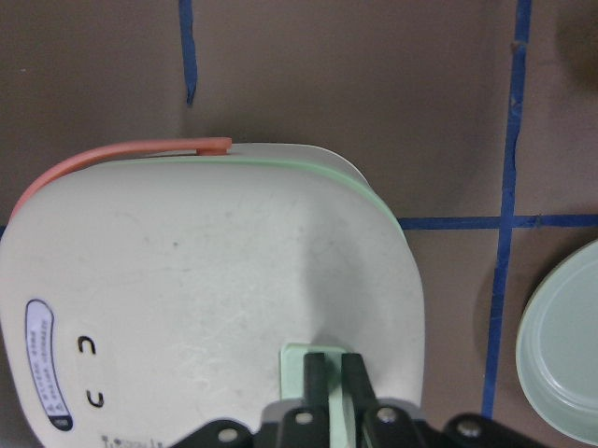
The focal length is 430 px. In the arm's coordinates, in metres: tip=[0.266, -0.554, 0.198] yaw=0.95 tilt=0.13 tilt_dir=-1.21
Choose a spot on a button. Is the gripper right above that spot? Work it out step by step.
Button: at (294, 358)
Where the gripper would land: (334, 246)
Error right in the picture ~ -0.015 m
Error up in the picture ~ 0.007 m, ignoring height (the point only appears below the landing spot because of the viewpoint)
Picture right, in the arm's axes = (cos(yaw), sin(yaw)) = (cos(0.95), sin(0.95)) = (0.582, 0.813)
Picture up, in the arm's axes = (-sin(yaw), cos(yaw)) = (-0.813, 0.582)
Move = error right * picture right + error up * picture up = -0.015 * (0.582, 0.813) + 0.007 * (-0.813, 0.582) = (-0.014, -0.008) m
Goal = tip + move = (0.266, -0.554) + (-0.014, -0.008) = (0.252, -0.562) m
Length of the move = sqrt((-0.014)**2 + (-0.008)**2) = 0.016 m
Lined up (within 0.02 m)? 0.016 < 0.02, so yes
